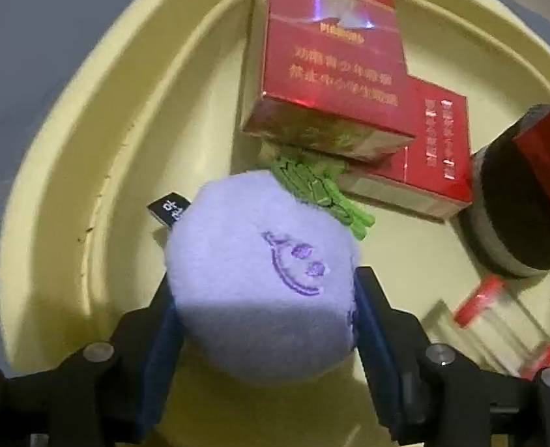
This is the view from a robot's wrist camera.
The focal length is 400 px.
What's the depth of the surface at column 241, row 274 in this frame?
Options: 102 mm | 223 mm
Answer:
102 mm
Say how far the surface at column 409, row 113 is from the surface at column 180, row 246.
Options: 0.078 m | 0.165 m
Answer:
0.078 m
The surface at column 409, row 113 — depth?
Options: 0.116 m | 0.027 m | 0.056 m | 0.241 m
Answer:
0.116 m
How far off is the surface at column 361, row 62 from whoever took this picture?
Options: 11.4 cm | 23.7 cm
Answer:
11.4 cm
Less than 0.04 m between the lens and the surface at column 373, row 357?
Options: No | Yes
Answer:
No
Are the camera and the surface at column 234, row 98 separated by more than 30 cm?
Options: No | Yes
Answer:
No
